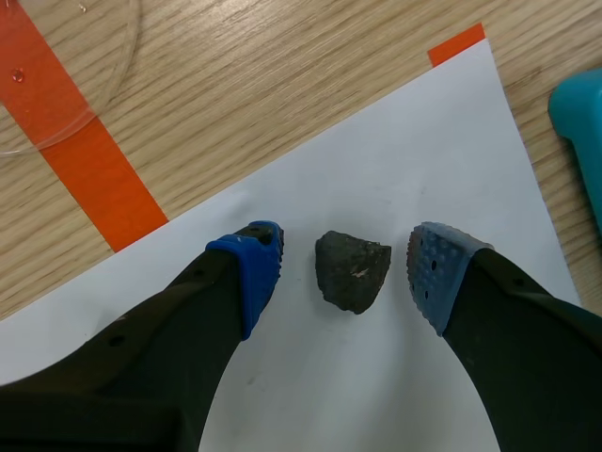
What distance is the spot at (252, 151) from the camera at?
It's about 11.5 centimeters away.

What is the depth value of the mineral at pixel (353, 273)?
10.9 centimeters.

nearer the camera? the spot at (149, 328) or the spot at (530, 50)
The spot at (149, 328) is closer to the camera.

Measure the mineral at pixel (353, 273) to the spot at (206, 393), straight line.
Straight line: 5.2 centimeters.

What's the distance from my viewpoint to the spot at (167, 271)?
I'd say 12.0 centimeters.

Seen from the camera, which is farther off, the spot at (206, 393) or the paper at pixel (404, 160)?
The farther one is the paper at pixel (404, 160).

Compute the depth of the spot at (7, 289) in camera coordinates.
It's about 11.5 centimeters away.

